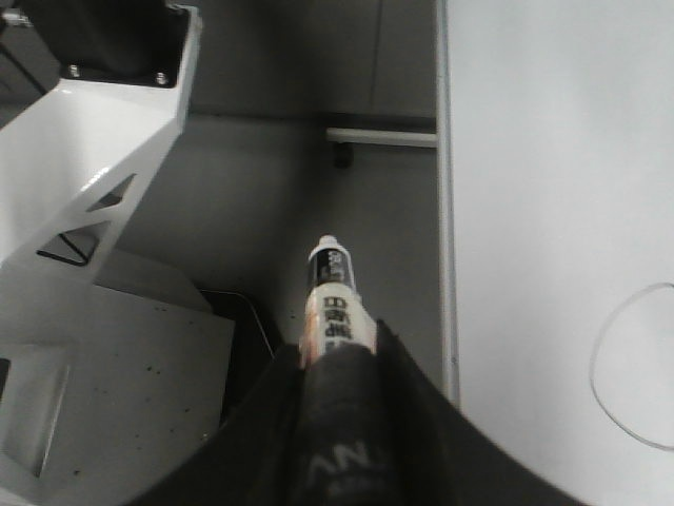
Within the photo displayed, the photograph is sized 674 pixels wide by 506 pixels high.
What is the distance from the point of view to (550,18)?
1.425ft

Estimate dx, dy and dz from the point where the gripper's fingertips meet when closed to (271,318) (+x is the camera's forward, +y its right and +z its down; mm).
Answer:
(1018, -139, 139)

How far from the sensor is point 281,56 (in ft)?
3.439

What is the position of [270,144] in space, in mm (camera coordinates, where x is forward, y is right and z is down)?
(1299, -159, -240)

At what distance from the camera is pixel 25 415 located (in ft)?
1.541

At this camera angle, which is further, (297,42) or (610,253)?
(297,42)

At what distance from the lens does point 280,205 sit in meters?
1.236

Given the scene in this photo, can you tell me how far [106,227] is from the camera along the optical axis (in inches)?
19.37

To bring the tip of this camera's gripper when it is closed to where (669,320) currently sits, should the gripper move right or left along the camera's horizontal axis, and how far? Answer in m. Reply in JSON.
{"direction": "right", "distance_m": 0.187}

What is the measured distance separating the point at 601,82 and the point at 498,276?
159 mm

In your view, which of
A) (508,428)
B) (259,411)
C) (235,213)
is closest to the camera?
(259,411)

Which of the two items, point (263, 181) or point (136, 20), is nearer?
point (136, 20)

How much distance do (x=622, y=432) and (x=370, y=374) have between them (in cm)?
27.5

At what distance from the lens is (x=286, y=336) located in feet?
3.674

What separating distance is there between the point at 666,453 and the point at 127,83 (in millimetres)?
442

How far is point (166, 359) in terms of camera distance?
703 millimetres

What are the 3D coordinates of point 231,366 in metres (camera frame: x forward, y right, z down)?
(0.981, -0.193, 0.237)

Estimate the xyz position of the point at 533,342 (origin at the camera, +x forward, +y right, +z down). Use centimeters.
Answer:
(37.0, 14.2, 7.2)

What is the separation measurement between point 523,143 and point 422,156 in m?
0.860

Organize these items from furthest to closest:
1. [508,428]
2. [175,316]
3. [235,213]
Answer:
[235,213] > [175,316] > [508,428]

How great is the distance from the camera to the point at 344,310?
0.129m

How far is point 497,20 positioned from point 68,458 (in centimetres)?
59.8

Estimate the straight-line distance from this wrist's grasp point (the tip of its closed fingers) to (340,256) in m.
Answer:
0.060

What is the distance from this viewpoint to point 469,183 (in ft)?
1.550

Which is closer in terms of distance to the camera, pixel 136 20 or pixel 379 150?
pixel 136 20

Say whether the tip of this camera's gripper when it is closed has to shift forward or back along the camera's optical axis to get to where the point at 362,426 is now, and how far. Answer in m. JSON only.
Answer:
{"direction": "back", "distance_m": 0.038}

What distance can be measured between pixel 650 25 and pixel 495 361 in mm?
256
